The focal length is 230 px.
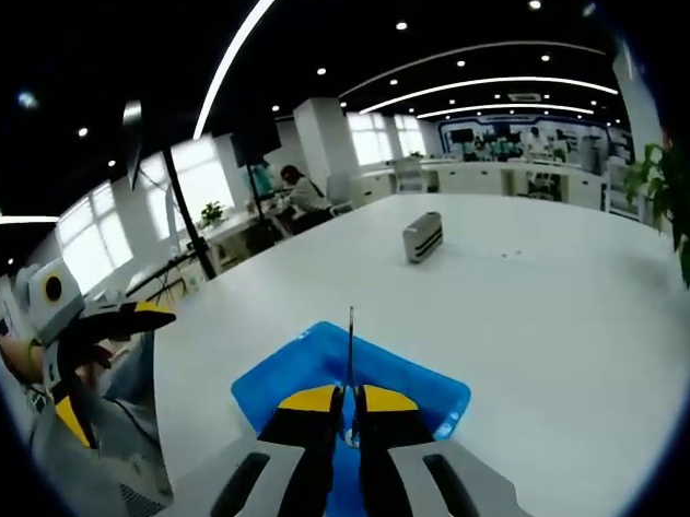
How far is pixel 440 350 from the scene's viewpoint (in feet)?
0.726

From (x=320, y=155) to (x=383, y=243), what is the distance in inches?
151.51

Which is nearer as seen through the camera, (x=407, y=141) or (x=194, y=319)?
(x=194, y=319)

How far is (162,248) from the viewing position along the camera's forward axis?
10.296ft

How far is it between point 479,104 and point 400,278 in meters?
6.516

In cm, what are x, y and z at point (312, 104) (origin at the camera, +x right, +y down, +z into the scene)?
(-58.5, -278.5, 346.1)

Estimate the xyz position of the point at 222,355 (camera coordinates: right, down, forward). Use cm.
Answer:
(-18.6, 14.4, 29.2)

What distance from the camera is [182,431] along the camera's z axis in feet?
0.539

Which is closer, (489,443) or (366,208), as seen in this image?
(489,443)

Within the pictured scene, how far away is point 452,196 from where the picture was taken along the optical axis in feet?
2.929

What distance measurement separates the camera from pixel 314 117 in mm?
3565

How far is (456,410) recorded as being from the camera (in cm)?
11.0

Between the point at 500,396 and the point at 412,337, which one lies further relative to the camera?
the point at 412,337

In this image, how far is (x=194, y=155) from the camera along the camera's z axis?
3.293 meters

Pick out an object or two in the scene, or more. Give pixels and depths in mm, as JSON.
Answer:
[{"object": "container", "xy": [290, 382], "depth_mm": 207}]

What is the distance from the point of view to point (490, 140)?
157.38 inches

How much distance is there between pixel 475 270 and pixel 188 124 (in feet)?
14.426

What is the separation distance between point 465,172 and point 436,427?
267.3 centimetres
